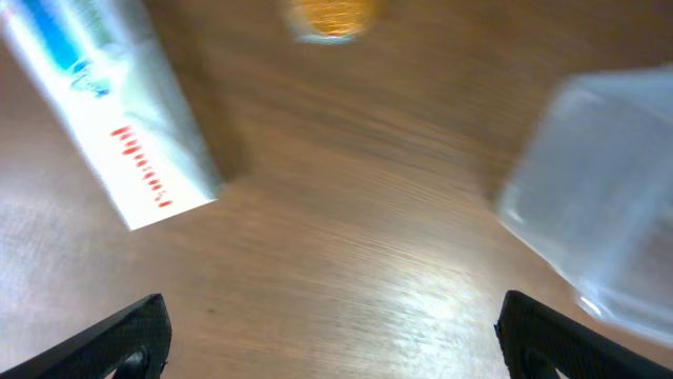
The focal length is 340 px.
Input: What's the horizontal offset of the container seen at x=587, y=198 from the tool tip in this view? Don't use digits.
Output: right: one hundred ninety-three millimetres
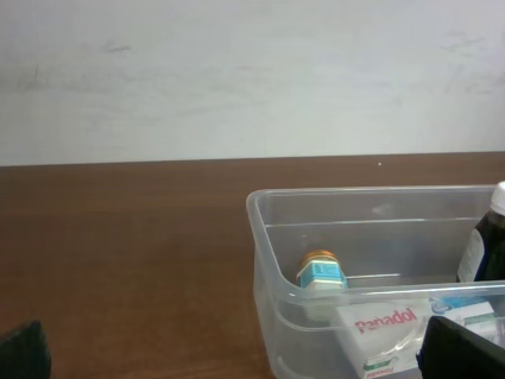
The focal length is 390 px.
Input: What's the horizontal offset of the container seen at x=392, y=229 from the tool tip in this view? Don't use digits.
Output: right: one hundred forty millimetres
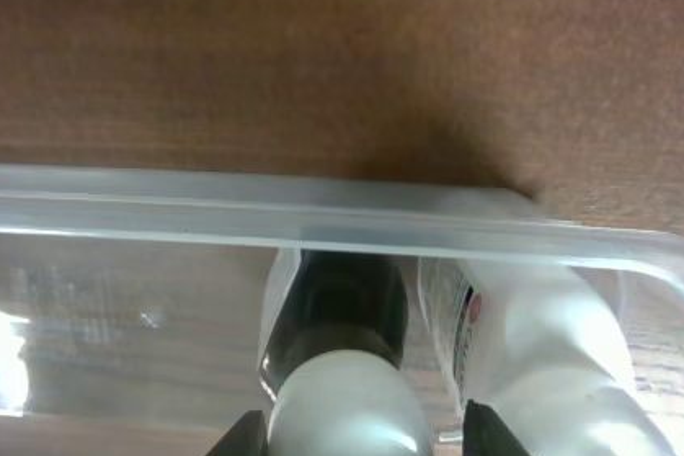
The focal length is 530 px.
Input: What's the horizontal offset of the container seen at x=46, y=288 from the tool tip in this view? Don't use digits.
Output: left: one hundred twenty-six millimetres
